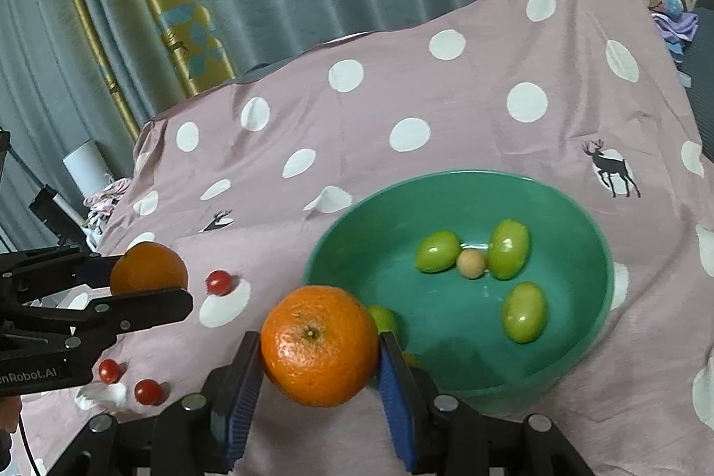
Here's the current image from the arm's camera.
<question>How broad is the orange fruit at (319, 334)? (in centimeters)</question>
<answer>About 4.0 cm.</answer>
<question>closer to camera: the orange fruit at (319, 334) or the small beige ball?</question>
<answer>Should be the orange fruit.</answer>
